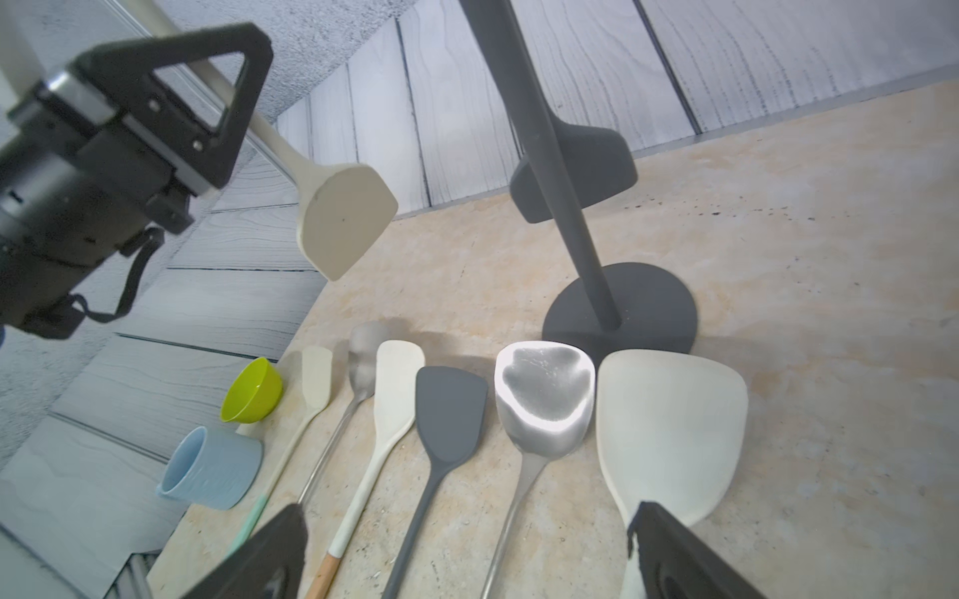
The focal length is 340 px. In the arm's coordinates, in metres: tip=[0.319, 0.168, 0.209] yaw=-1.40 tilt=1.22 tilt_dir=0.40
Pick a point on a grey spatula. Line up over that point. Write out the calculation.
Grey spatula: at (451, 392)
Going straight down, the gripper lands at: (626, 573)
Offset right in the image ≈ -0.123 m
Offset up in the image ≈ 0.140 m
Image right, in the arm's axes = (cos(yaw), sin(yaw)) = (cos(-1.40), sin(-1.40)) = (0.170, -0.985)
Image up, in the arm's axes = (-sin(yaw), cos(yaw)) = (0.985, 0.170)
Move = offset right × image right + offset up × image up = -0.123 × (0.170, -0.985) + 0.140 × (0.985, 0.170) = (0.117, 0.145) m
Target = tip + move = (0.319, 0.168) + (0.117, 0.145) = (0.436, 0.313) m
Length of the move = √(0.117² + 0.145²) = 0.186 m
Already lined up (within 0.02 m)? 0.186 ≥ 0.02, so no
